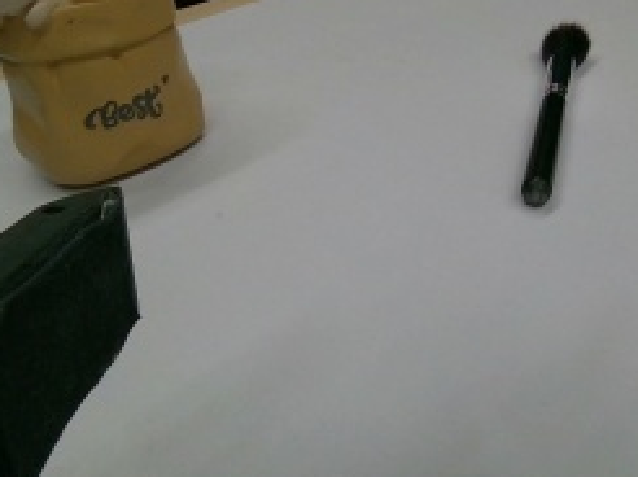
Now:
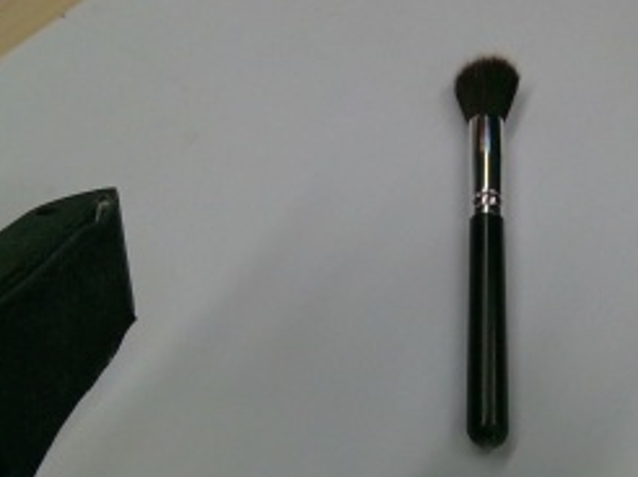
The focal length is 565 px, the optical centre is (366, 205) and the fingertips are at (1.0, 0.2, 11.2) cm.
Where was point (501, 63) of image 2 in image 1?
[578, 29]
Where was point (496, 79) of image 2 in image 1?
[573, 36]
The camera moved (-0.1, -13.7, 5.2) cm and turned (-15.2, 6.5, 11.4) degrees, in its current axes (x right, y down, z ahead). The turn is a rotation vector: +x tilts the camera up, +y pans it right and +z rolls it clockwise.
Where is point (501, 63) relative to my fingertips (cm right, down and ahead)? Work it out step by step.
Match in image 1: (578, 29)
Lens distortion: small
With the camera's turn undone = (578, 29) rotated by (15.2, -6.5, -11.4) degrees = (473, -183)
Disparity in y = -183 - 63 = -246 px
Pixels from centre = -183 - 205 = -388 px
Depth = (focal length * move down - pixels from centre * move ahead) / disparity = (565 * (-13.7) - (-388) * 5.2) / (-246) = (-7740.5 - (-2017.6)) / (-246) = -5722.9 / (-246) = 23.3 cm
Right of the camera = (x - centre x) * depth / focal length = (501 - 366) * 23.3 / 565 = 5.6 cm
Down from the camera = (y - centre y) * depth / focal length = (63 - 205) * 23.3 / 565 = -5.9 cm
From the fingertips = (right, down, depth) - fingertips = (5.6, -5.9, 23.3) - (1.0, 0.2, 11.2) = (4.6, -6.1, 12.1) cm
If I closed now, would that point be between the fingertips? no
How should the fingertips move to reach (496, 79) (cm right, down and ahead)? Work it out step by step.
Match in image 1: (573, 36)
Lens distortion: small
With the camera's turn undone = (573, 36) rotated by (15.2, -6.5, -11.4) degrees = (469, -173)
Disparity in y = -173 - 79 = -252 px
Pixels from centre = -173 - 205 = -378 px
Depth = (focal length * move down - pixels from centre * move ahead) / disparity = (565 * (-13.7) - (-378) * 5.2) / (-252) = (-7740.5 - (-1965.6)) / (-252) = -5774.9 / (-252) = 22.9 cm
Right of the camera = (x - centre x) * depth / focal length = (496 - 366) * 22.9 / 565 = 5.3 cm
Down from the camera = (y - centre y) * depth / focal length = (79 - 205) * 22.9 / 565 = -5.1 cm
From the fingertips = (right, down, depth) - fingertips = (5.3, -5.1, 22.9) - (1.0, 0.2, 11.2) = (4.3, -5.3, 11.7) cm
If I closed now, would that point be between the fingertips? no
